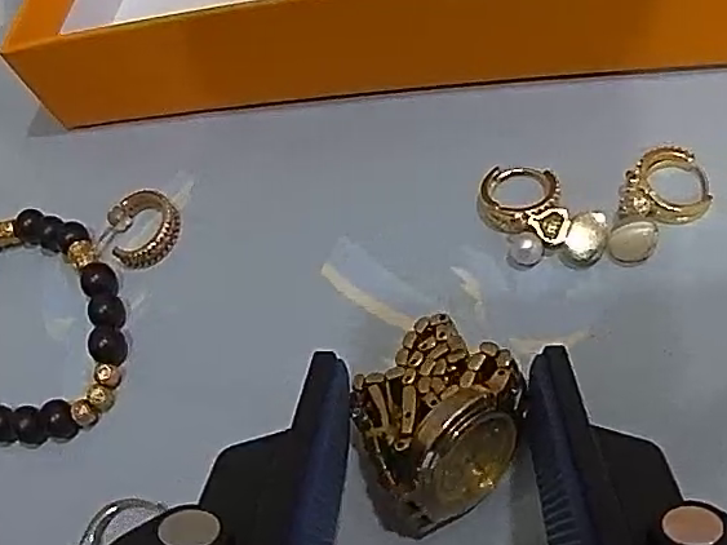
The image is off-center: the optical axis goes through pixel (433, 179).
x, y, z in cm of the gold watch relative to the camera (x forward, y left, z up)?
[11.6, 0.0, -3.8]
